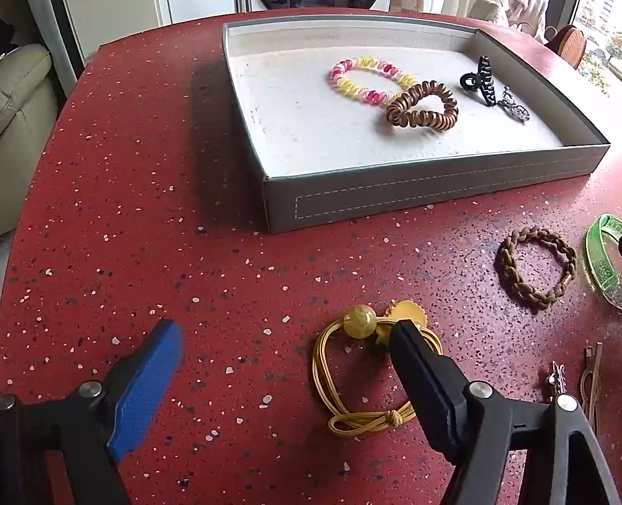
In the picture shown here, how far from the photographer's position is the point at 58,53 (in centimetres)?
59.7

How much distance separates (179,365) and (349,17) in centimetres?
31.2

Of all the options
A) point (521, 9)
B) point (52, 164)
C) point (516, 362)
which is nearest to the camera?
point (516, 362)

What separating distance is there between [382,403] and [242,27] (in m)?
0.29

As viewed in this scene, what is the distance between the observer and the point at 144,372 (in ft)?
0.27

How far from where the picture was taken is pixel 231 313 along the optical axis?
0.438 feet

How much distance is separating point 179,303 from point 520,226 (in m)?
0.19

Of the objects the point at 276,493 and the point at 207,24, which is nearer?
the point at 276,493

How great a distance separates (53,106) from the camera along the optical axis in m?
0.69

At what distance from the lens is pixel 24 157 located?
20.99 inches

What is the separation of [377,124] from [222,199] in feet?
0.37

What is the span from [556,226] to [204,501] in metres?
0.24

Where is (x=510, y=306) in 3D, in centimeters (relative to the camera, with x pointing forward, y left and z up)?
(13.9, -10.0, -2.7)

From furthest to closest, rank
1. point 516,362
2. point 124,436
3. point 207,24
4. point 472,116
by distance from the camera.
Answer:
point 207,24
point 472,116
point 516,362
point 124,436

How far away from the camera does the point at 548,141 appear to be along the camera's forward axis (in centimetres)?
21.5

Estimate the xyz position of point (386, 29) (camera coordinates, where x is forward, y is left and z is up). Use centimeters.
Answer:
(26.6, -8.0, 22.1)

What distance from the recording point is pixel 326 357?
12.5 centimetres

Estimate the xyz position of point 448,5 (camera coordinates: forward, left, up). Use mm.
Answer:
(939, -577, 970)

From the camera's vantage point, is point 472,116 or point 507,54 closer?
point 472,116

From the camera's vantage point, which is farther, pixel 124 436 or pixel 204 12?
pixel 204 12

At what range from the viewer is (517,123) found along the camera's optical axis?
0.725 ft

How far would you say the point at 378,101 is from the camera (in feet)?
0.69

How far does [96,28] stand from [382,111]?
89.7cm
